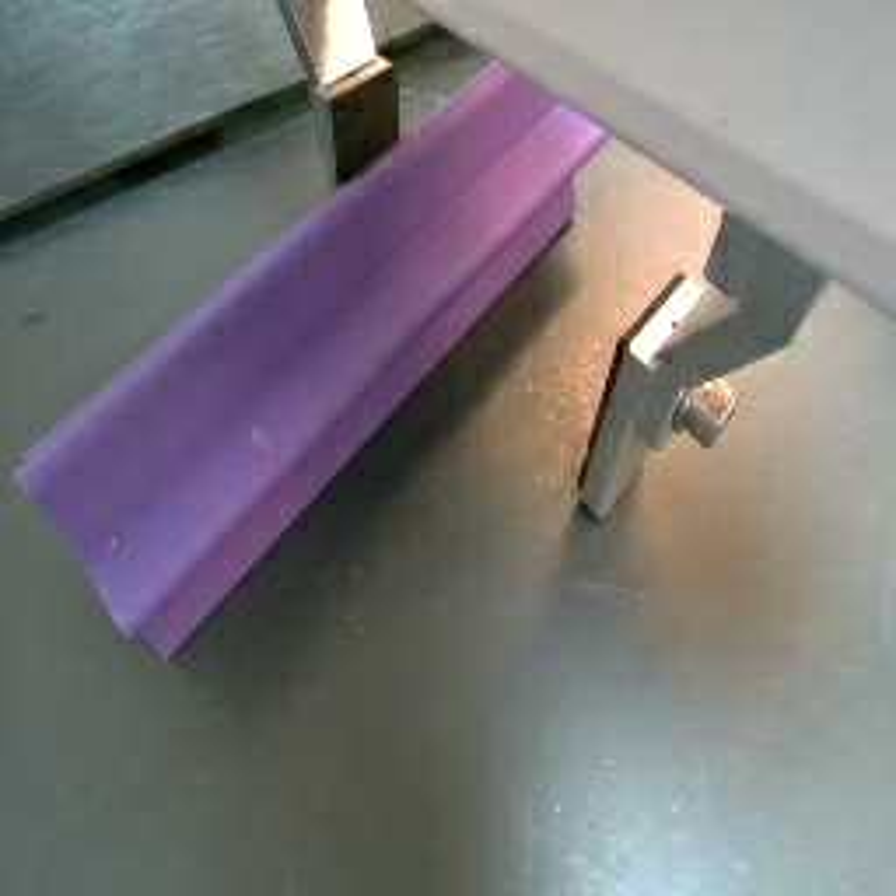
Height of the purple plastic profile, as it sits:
41 mm
